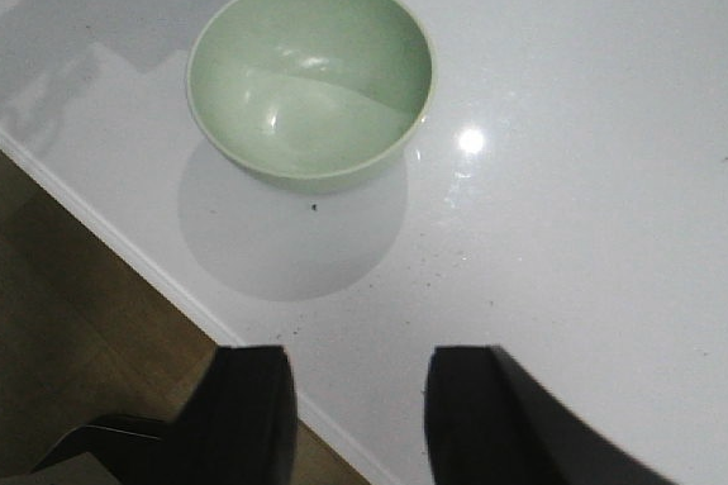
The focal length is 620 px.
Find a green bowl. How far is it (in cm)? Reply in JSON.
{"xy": [308, 75], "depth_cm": 40.3}
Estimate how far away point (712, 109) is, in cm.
38.8
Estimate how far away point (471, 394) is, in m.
0.096
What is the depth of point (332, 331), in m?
0.335
